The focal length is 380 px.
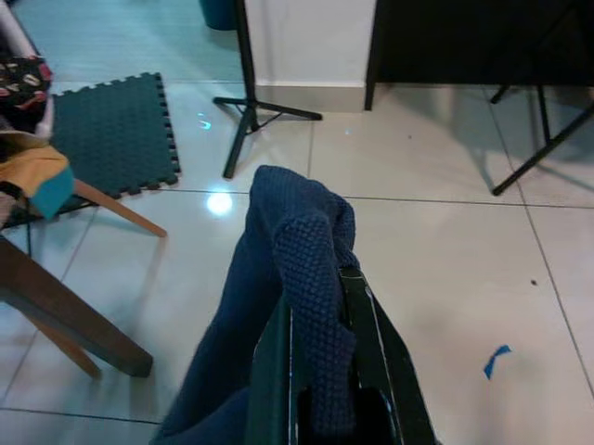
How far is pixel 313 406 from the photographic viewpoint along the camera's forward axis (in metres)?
0.061

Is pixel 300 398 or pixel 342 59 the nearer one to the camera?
pixel 300 398

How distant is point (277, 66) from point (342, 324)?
1.085 m

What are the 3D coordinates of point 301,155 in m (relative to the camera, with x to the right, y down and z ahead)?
(0.003, -0.183, 1.050)

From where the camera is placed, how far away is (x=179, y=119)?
1.149 m

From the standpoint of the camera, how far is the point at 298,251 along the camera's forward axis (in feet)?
0.226

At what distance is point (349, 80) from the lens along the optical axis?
1070 mm

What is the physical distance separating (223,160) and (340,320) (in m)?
1.015

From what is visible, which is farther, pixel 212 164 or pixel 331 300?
pixel 212 164

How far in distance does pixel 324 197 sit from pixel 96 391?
2.658 ft

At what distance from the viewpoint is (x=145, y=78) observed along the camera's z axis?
1252 mm

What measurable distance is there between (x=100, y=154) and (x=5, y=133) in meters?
0.617

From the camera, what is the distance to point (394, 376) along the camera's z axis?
64 mm

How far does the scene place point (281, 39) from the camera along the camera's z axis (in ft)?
3.236

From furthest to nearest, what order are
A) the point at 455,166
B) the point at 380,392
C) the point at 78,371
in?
the point at 455,166 → the point at 78,371 → the point at 380,392

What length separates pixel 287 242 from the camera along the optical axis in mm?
70

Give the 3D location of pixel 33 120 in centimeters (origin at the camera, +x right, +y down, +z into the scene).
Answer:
(-36.0, -13.5, 50.6)

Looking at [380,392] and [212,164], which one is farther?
[212,164]

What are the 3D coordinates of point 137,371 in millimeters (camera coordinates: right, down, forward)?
(-307, 285, 710)

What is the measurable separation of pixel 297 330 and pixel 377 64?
3.526 ft

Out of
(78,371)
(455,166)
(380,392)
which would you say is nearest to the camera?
(380,392)

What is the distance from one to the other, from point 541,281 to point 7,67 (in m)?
1.019

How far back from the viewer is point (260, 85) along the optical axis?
110.0cm
